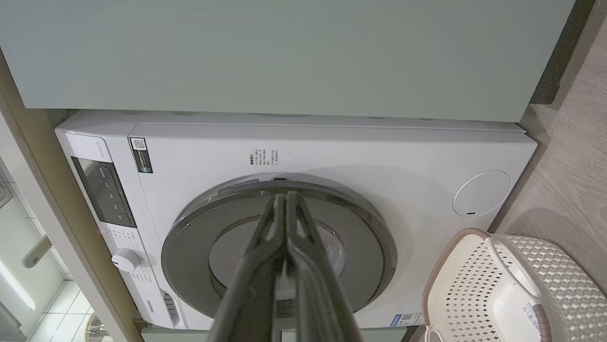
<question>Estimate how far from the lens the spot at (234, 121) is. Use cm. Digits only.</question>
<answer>45.6</answer>
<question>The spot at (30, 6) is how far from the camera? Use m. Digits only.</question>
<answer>0.318</answer>
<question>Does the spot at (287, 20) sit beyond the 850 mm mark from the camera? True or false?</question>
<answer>false</answer>
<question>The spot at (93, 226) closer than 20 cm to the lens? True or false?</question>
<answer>false</answer>
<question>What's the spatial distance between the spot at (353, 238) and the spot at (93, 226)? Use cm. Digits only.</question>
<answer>52.9</answer>
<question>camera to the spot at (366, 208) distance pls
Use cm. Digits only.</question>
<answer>51.4</answer>
